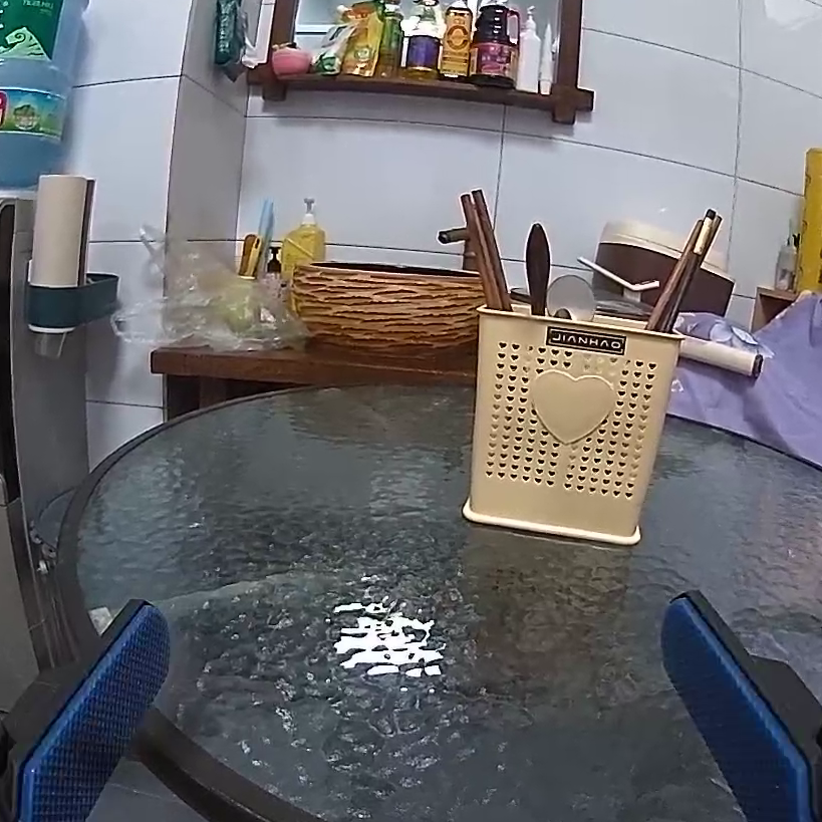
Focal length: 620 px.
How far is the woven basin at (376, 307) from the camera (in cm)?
102.3
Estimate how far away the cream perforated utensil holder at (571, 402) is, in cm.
43.8
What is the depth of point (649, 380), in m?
0.393
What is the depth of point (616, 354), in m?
0.393
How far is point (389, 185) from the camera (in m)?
1.329
